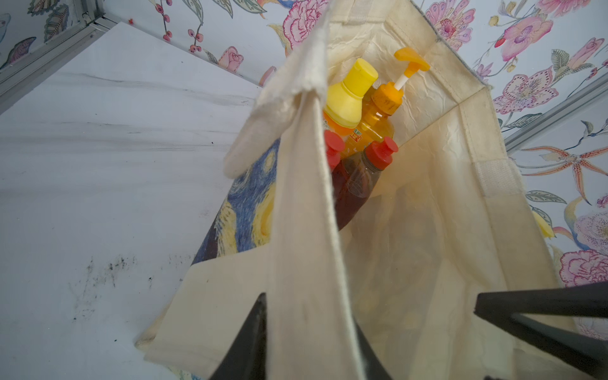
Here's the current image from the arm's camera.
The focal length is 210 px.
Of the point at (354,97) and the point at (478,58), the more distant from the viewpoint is the point at (478,58).
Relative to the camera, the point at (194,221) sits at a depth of 0.296 m.
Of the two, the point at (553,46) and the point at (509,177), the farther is the point at (553,46).
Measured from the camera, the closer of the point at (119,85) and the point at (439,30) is the point at (119,85).
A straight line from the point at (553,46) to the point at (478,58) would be 0.173 m long.
